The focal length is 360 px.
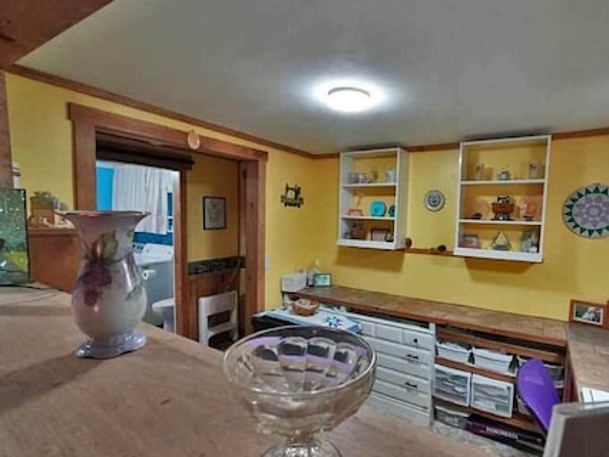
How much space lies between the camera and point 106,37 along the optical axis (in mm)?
1446

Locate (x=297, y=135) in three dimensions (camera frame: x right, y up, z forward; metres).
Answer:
(-0.02, 0.70, 2.81)

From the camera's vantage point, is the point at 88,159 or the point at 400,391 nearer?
the point at 88,159

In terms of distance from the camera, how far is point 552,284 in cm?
234

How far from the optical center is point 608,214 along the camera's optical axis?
212 centimetres

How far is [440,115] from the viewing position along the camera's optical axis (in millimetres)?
2064

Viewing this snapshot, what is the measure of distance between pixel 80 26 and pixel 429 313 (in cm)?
245

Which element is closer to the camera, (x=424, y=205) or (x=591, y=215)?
(x=591, y=215)

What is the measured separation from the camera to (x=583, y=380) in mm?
1458

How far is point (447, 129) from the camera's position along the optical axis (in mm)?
2380

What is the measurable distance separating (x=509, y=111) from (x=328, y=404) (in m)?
2.06

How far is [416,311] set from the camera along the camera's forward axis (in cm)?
264

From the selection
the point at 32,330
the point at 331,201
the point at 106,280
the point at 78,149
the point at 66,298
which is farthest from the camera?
the point at 331,201

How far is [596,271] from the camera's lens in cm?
216

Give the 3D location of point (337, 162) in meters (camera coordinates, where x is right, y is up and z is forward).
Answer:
(0.35, 0.62, 3.46)

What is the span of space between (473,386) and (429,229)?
1.26 meters

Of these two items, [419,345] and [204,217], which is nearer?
[419,345]

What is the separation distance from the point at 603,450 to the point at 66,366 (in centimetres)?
81

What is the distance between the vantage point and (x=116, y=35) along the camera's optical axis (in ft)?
4.64

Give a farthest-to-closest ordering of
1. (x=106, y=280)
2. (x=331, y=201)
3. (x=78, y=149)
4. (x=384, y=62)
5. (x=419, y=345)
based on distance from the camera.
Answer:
(x=331, y=201)
(x=419, y=345)
(x=78, y=149)
(x=384, y=62)
(x=106, y=280)

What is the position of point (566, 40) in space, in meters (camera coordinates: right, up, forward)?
(0.89, 0.63, 1.12)

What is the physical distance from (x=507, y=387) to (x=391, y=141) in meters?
1.98

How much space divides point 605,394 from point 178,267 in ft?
10.7
